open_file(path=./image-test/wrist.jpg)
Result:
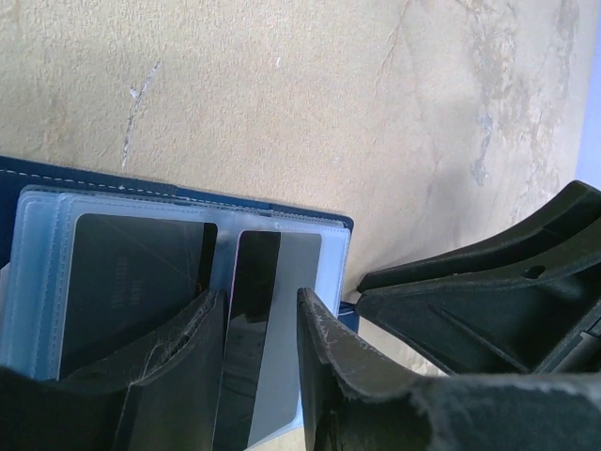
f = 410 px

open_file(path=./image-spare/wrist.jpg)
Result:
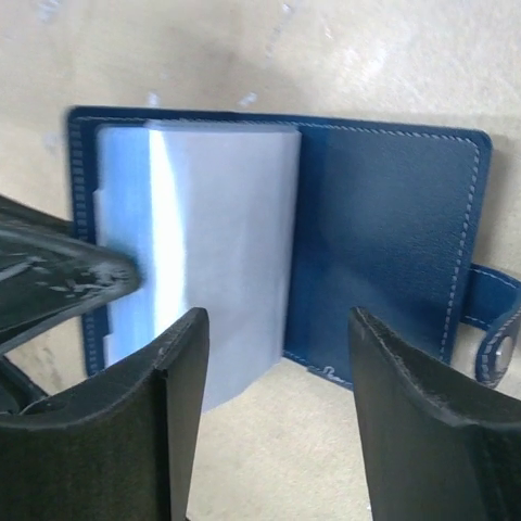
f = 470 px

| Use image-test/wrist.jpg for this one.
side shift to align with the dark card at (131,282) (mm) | left: 36 |
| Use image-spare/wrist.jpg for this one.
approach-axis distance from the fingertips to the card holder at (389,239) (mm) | 29 |
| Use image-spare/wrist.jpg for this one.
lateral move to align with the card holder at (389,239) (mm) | right: 39 |
